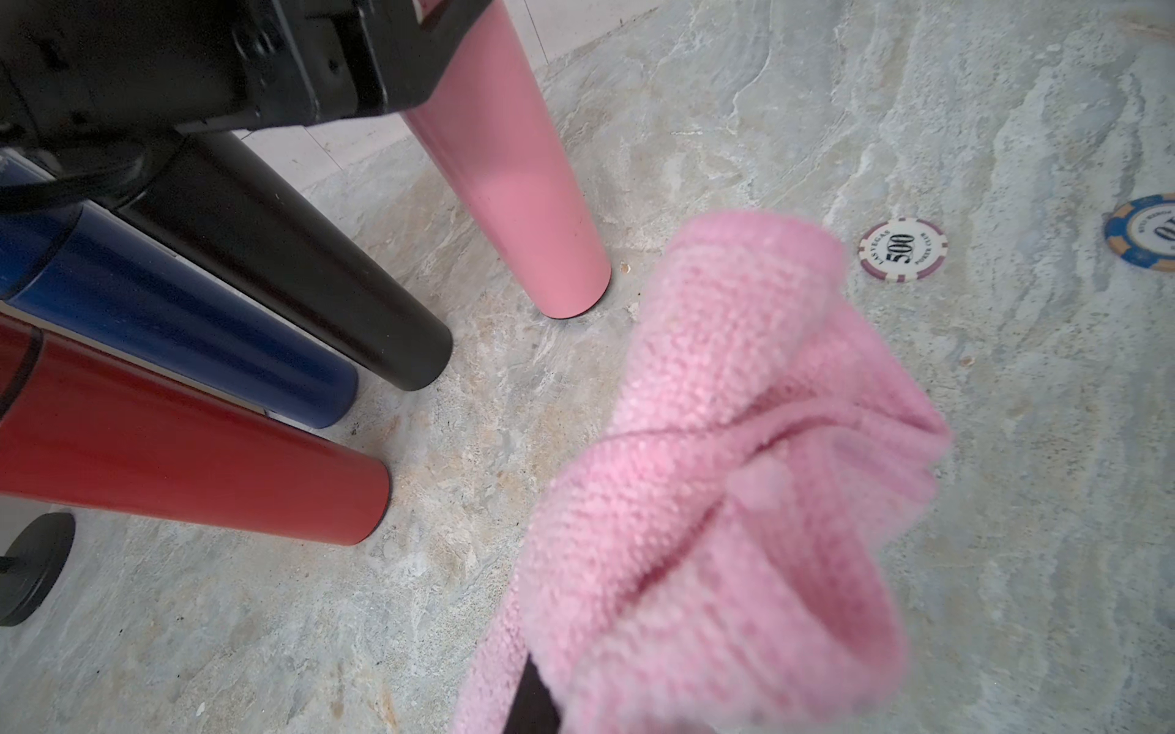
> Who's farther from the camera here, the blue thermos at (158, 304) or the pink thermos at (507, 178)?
the blue thermos
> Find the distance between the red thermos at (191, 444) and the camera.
8 in
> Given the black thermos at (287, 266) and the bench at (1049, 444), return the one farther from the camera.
the black thermos
